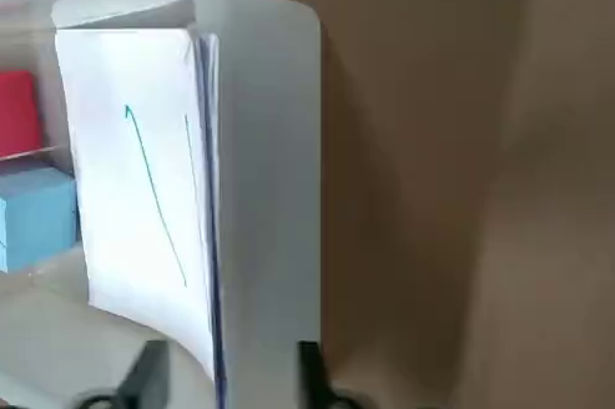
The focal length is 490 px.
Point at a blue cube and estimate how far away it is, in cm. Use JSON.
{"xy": [16, 203], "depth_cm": 32.9}
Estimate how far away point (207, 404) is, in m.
0.29
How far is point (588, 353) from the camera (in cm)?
20.8
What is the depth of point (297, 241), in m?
0.23
